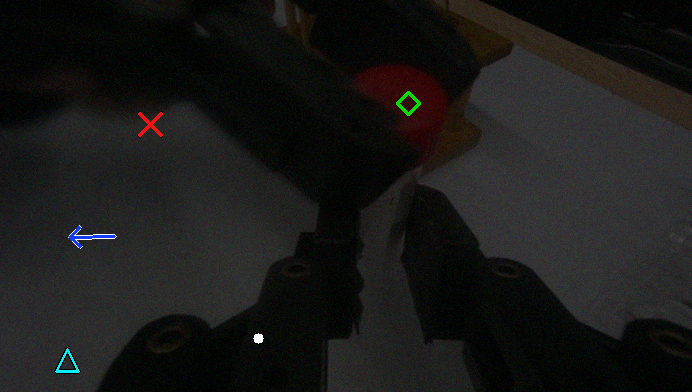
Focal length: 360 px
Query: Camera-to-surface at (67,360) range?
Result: 18.2 cm
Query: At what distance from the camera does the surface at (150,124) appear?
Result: 30.3 cm
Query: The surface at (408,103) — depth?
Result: 6.2 cm
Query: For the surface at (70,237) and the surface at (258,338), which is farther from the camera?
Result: the surface at (70,237)
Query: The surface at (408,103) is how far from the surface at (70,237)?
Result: 25.7 cm
